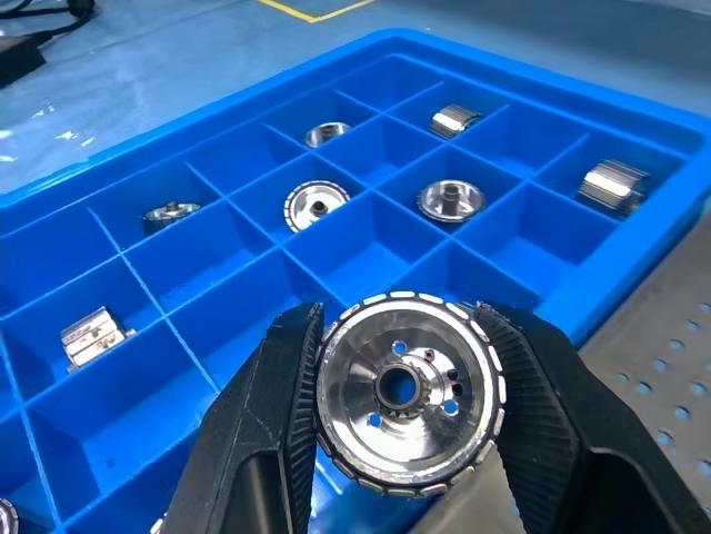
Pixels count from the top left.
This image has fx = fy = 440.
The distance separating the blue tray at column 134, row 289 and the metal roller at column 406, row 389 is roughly 17.1 cm.
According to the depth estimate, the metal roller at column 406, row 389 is 8.4 cm from the camera.
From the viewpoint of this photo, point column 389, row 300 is 8.8 cm away.
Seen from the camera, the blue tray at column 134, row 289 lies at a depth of 21.1 cm.
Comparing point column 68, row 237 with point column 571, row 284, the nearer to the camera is point column 571, row 284.
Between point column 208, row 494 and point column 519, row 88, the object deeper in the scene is point column 519, row 88.
